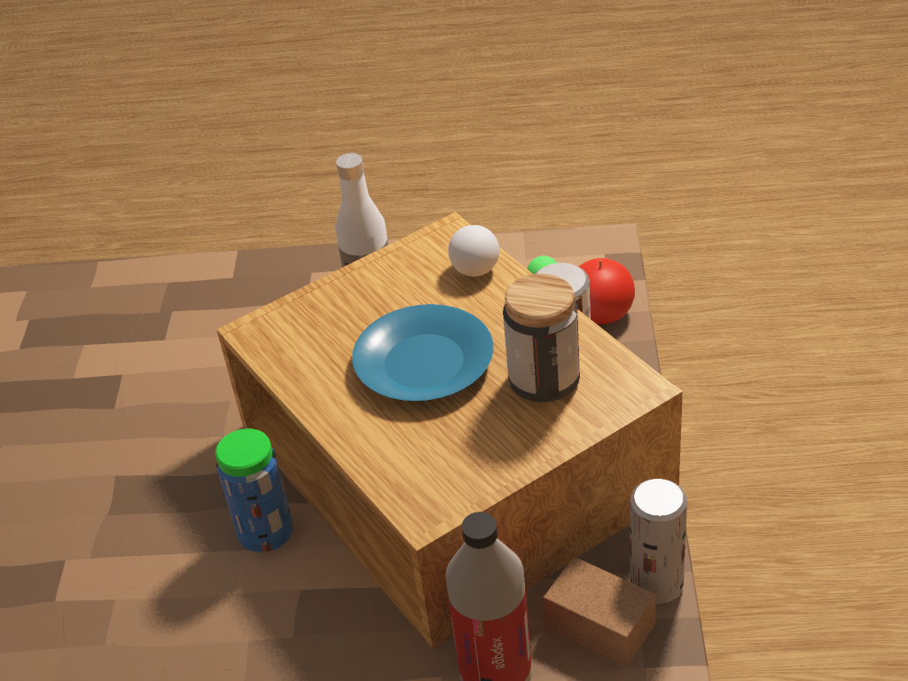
Input: Please identify which of the surface at <817, 95> and the jar seen at <542, 337> is nearest the camera. Answer in a sentence.
Output: The jar seen at <542, 337> is nearer.
Input: Tell me if the can seen at <658, 538> is nearer to the camera than 0.7 m. True or false?
Output: false
Input: Is the camera more than 2.9 m away from the box seen at <599, 611>? True or false?
Output: false
Input: What is the distance between the camera and the bottle seen at <489, 606>, in meters? Round it. Tell me briefly.
Output: Roughly 1.2 m.
Input: For the surface at <48, 327> and the surface at <892, 276>, whose distance to the camera is larger? Answer in a sentence.
Output: My answer is the surface at <892, 276>.
Input: Looking at this photo, what's the depth of the surface at <714, 644>, in meters? Round it. Answer in a sentence.
Output: Its depth is about 2.1 m.
Input: What's the range from the camera to the surface at <737, 88>, in meters? Round it. Tell me briefly.
Output: 3.3 m from the camera.
